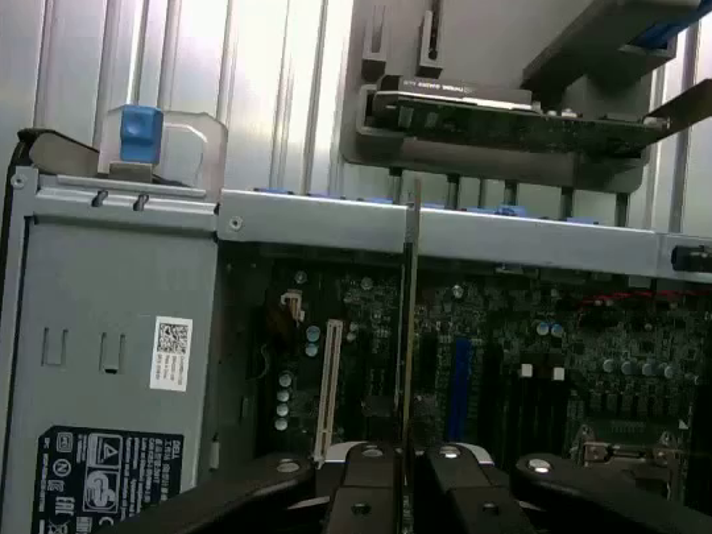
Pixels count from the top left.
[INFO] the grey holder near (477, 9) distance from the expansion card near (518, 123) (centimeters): 11.0
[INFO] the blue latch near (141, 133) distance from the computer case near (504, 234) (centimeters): 22.8
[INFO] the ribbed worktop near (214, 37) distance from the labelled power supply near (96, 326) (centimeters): 23.6
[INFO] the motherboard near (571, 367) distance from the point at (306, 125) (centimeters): 23.7
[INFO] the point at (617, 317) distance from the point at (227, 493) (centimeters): 31.4
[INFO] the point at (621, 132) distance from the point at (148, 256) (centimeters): 24.8
